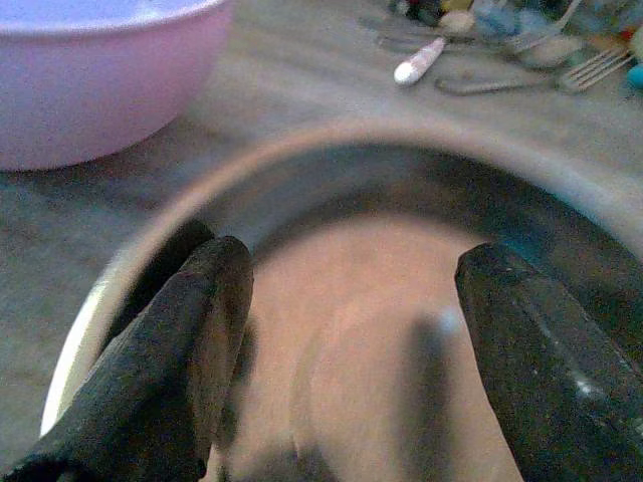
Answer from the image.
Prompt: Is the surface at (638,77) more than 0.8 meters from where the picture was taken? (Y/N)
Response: N.

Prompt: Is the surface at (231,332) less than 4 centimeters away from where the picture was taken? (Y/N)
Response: N.

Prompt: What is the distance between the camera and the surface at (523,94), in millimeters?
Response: 280 millimeters.

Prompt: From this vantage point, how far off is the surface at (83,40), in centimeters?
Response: 9 centimeters.

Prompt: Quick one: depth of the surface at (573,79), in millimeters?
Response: 322 millimeters.

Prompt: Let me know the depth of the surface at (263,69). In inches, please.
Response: 9 inches.

